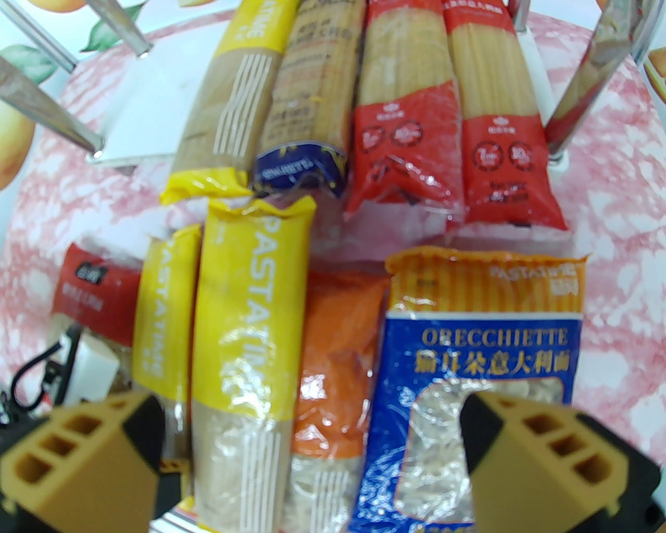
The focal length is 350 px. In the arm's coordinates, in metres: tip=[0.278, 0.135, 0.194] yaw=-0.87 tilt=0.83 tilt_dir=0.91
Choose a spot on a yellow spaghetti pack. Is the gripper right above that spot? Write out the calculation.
Yellow spaghetti pack: pixel (251, 296)
Where the gripper would land: (366, 387)
Offset right in the picture ~ -0.071 m
Offset up in the picture ~ 0.064 m
Picture right, in the arm's axes = (cos(yaw), sin(yaw)) = (cos(-0.87), sin(-0.87)) = (0.645, -0.764)
Picture up, in the arm's axes = (-sin(yaw), cos(yaw)) = (0.764, 0.645)
Move = offset right * picture right + offset up * picture up = -0.071 * (0.645, -0.764) + 0.064 * (0.764, 0.645) = (0.003, 0.096) m
Target = tip + move = (0.278, 0.135) + (0.003, 0.096) = (0.281, 0.231) m
Length of the move = sqrt(0.003**2 + 0.096**2) = 0.096 m
Lined up (within 0.02 m)? 0.096 >= 0.02, so no
